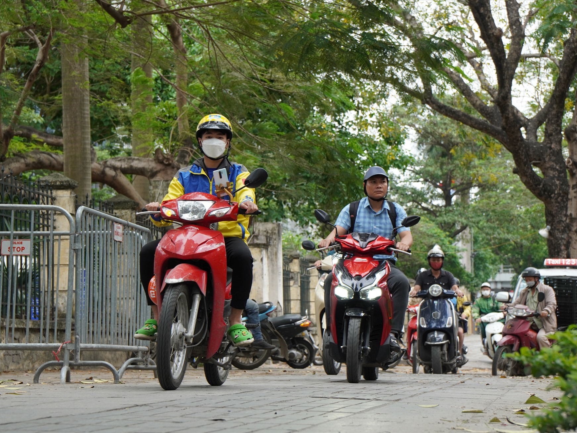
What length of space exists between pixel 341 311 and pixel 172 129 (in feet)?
54.2

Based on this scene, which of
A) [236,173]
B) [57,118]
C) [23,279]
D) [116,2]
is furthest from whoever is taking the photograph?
[57,118]

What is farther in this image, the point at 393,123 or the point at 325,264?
the point at 393,123

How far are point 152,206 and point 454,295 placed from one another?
451 inches

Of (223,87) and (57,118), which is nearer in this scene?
(223,87)

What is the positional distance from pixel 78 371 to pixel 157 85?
26172 millimetres

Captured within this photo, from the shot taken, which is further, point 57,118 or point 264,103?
point 57,118

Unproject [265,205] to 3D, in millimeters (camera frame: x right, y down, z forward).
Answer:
(-650, -311, 44783)

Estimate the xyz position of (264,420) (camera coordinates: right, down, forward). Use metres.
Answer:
(-0.12, 1.00, 7.93)

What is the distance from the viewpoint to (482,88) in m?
41.2

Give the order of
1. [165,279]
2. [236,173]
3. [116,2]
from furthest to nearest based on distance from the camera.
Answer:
[116,2]
[236,173]
[165,279]

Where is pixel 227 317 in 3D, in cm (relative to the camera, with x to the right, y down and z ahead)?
(-46, 76, 1222)

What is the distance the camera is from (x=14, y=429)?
23.0 ft

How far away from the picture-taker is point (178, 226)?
14.4m

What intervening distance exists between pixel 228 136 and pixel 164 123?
1971 cm

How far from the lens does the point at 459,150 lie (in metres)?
68.4

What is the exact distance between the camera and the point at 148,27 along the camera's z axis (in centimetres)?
2421

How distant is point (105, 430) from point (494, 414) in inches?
119

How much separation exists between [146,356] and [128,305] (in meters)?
1.18

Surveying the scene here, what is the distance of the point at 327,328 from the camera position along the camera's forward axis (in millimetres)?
15241

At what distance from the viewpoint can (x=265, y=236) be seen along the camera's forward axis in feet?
116

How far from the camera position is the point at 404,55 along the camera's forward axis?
17387 mm

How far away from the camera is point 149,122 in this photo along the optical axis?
98.7 ft
